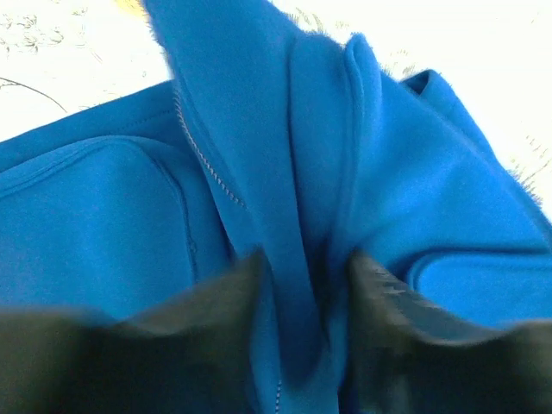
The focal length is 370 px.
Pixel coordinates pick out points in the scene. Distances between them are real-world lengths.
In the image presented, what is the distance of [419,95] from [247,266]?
0.128 meters

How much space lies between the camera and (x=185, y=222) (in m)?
0.187

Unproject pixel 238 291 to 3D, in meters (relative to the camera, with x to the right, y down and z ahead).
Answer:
(-0.009, 0.022, 0.097)

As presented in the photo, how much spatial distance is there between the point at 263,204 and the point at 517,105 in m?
0.160

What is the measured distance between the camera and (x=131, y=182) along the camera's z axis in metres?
0.191

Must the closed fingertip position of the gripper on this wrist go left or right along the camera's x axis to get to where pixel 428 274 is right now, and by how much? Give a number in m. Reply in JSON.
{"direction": "right", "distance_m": 0.054}

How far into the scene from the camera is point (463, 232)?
0.518ft

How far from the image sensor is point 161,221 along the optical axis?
0.189 m

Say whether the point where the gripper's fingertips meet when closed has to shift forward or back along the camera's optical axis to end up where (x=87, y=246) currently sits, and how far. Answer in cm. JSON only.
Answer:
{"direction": "forward", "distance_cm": 4.7}

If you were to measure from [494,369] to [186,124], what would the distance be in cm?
16.5

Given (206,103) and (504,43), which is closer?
(206,103)

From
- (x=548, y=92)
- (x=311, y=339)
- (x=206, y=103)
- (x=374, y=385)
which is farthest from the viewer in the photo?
(x=548, y=92)

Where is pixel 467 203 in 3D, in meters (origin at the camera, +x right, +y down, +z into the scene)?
(0.085, -0.002, 0.158)

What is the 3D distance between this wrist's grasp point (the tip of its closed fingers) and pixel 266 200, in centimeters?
2.8

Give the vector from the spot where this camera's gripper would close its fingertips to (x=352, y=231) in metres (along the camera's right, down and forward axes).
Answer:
(0.019, -0.010, 0.002)

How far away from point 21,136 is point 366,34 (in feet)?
0.633

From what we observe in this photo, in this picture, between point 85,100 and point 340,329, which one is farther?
point 85,100

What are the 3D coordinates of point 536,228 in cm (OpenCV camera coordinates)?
(12.1, 1.0, 16.0)

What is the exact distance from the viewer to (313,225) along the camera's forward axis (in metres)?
0.149

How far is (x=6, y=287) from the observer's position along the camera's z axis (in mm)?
203

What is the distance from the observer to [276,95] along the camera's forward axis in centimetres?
15.7

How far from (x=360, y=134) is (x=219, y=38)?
0.075 metres

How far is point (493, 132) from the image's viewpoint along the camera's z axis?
0.650 feet

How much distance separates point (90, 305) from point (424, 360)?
0.621 ft

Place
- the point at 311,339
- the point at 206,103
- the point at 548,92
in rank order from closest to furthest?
the point at 311,339
the point at 206,103
the point at 548,92

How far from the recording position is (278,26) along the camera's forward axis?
16.9 cm

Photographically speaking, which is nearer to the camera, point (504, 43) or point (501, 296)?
point (501, 296)
